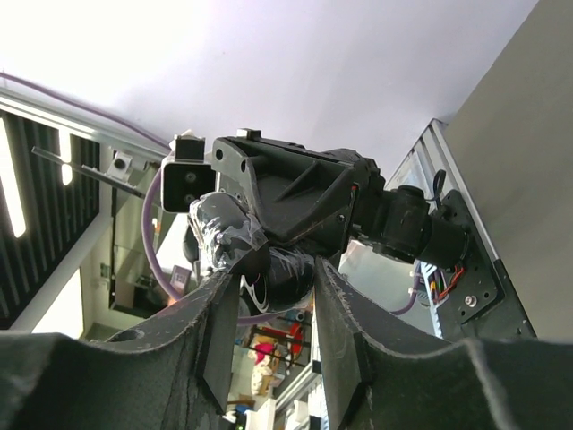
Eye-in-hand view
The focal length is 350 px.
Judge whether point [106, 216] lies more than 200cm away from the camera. Yes.
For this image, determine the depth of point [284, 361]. 355.2cm.
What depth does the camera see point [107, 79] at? 68.9cm.
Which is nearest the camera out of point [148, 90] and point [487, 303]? Point [487, 303].
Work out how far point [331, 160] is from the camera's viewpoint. 21.7cm.
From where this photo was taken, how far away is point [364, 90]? 65.1cm.
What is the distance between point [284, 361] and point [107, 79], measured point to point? 336.2cm.
